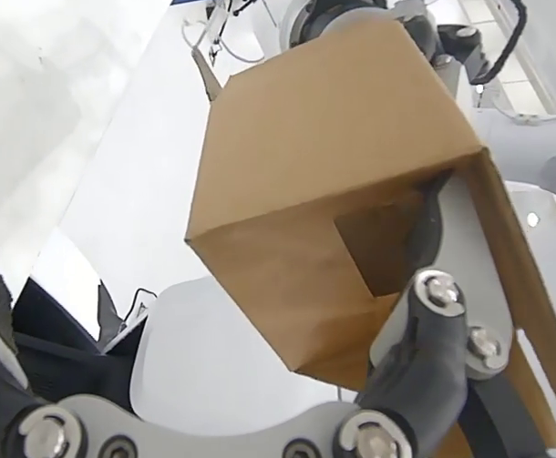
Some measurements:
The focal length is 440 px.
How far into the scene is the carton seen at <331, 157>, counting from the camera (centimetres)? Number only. 14.0
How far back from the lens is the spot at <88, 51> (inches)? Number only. 13.2
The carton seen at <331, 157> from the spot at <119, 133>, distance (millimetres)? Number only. 1740
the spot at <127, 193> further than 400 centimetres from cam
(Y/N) N
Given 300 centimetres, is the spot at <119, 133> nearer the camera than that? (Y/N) Y
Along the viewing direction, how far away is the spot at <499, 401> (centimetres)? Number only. 8.9
